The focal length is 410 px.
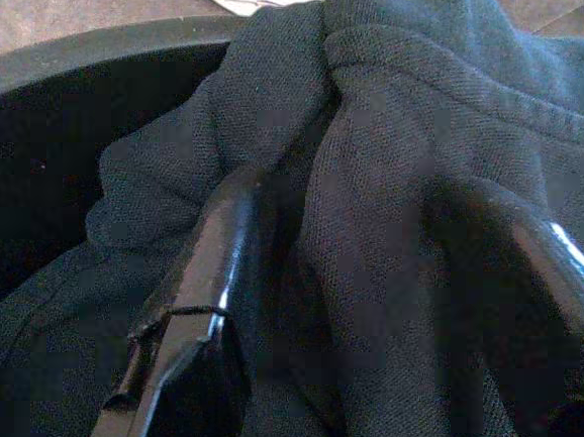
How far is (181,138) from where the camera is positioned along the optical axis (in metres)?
0.100

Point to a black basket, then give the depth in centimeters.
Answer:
[58, 51], 9.0 centimeters

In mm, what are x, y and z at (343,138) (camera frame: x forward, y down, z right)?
(91, -18, 11)

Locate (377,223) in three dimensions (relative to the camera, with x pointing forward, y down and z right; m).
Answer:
(0.096, 0.001, 0.020)

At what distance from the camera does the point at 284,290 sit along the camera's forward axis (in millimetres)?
96

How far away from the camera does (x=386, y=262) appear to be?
93 millimetres

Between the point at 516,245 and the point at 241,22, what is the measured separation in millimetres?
83

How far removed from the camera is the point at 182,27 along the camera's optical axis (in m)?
0.104

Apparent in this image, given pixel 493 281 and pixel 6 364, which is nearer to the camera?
pixel 493 281

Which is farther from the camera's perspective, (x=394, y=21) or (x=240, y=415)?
(x=394, y=21)

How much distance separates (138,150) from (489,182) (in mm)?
83

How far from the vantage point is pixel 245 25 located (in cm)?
10.0

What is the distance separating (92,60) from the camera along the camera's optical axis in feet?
0.294

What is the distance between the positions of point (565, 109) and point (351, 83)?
0.068 m

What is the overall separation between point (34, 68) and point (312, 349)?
0.280 feet

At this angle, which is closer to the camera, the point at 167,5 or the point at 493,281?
the point at 493,281

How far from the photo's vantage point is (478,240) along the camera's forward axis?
0.256ft

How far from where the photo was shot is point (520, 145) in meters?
0.106
